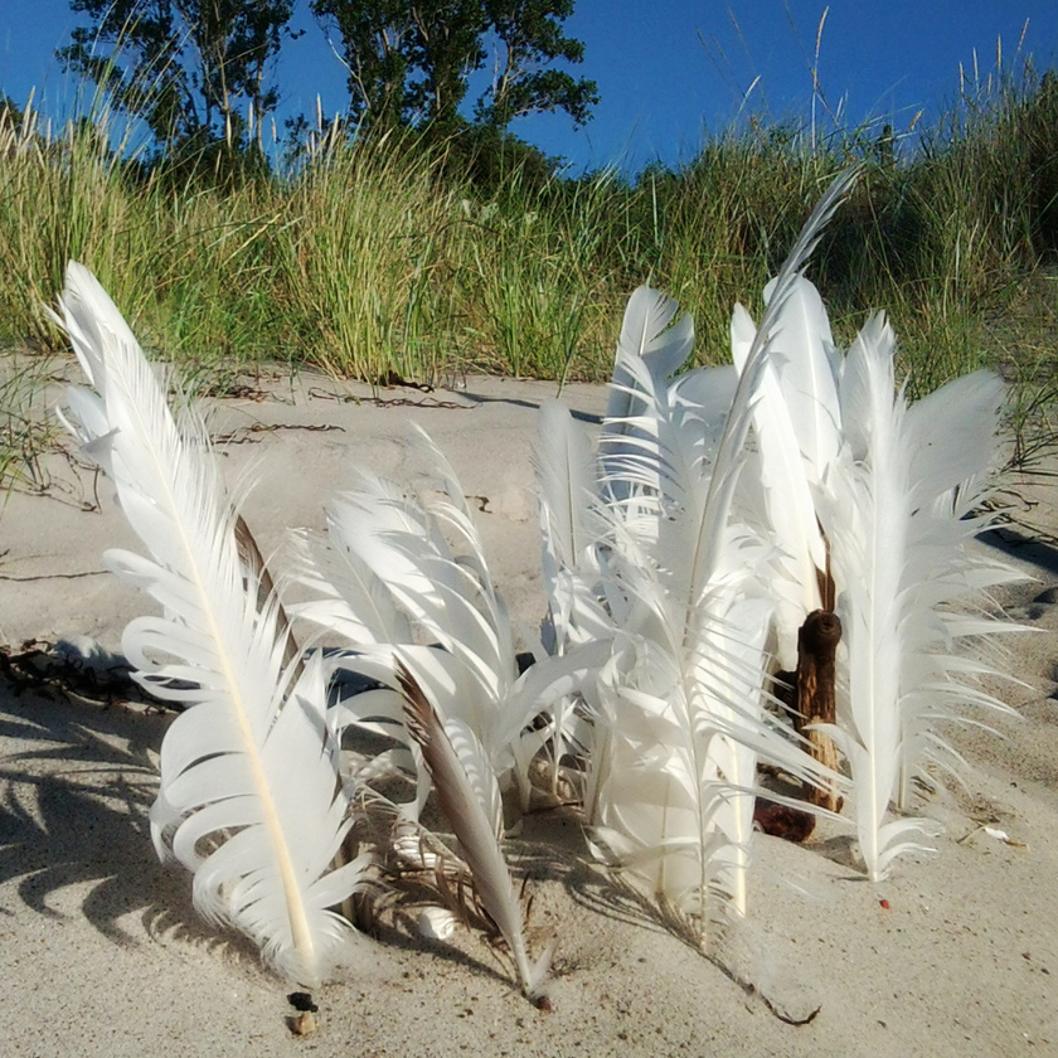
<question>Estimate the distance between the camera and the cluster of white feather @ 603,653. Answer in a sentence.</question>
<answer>I'd say 57.7 centimetres.</answer>
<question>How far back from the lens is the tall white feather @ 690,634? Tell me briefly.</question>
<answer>56.8 centimetres.</answer>
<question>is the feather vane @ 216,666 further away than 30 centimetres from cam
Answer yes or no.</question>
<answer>Yes.</answer>
